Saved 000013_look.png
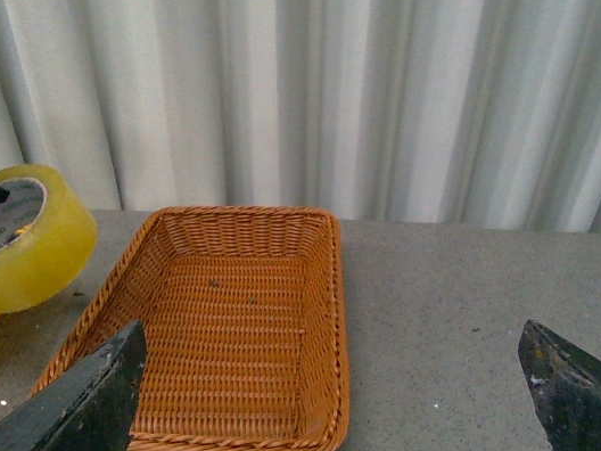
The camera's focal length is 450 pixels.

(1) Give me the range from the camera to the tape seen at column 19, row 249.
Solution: 30.8 centimetres
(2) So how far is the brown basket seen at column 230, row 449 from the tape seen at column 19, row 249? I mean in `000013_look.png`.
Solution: 20.1 centimetres
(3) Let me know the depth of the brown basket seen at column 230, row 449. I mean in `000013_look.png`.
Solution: 30.5 centimetres
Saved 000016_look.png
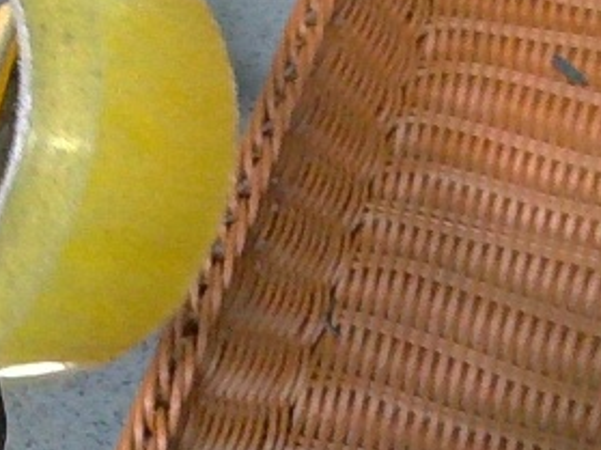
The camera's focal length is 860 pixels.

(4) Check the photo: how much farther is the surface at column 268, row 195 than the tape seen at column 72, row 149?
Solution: 14.2 centimetres
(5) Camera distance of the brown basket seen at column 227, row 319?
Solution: 27.4 centimetres
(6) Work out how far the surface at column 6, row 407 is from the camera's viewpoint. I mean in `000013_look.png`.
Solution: 40.5 centimetres
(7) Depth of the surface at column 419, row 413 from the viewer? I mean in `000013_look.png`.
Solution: 40.8 centimetres
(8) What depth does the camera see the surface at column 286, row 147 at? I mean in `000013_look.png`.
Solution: 67.5 centimetres
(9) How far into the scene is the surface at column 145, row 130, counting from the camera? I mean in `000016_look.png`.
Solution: 15.0 centimetres
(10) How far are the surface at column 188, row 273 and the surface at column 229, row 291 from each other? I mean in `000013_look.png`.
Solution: 6.8 centimetres
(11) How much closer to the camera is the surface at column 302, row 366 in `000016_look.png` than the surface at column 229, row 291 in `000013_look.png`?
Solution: 23.1 centimetres
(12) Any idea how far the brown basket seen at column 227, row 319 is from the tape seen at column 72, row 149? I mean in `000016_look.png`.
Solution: 14.1 centimetres
